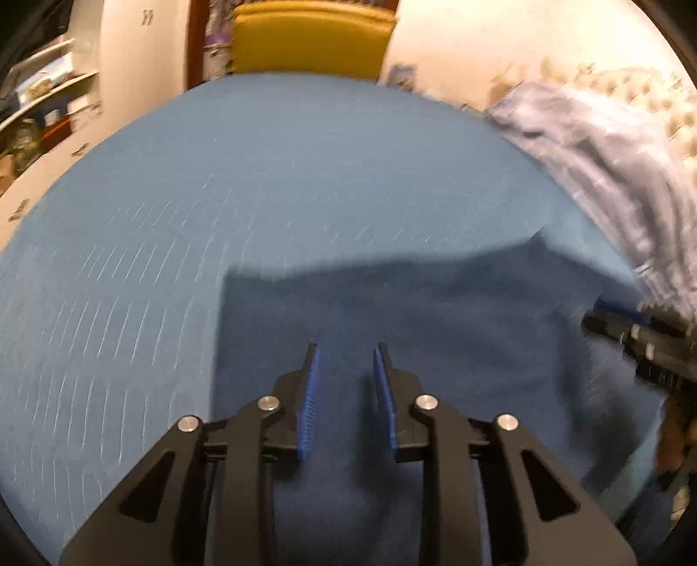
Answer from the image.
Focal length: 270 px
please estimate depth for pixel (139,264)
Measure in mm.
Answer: About 151 mm from the camera.
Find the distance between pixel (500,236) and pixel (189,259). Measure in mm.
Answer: Looks like 274 mm.
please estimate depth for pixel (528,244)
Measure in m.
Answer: The camera is 0.235 m from pixel (528,244).
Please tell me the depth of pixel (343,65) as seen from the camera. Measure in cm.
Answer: That's 112.9 cm.
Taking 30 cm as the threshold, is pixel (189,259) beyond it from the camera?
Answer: No.
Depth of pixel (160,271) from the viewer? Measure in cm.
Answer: About 15.1 cm.
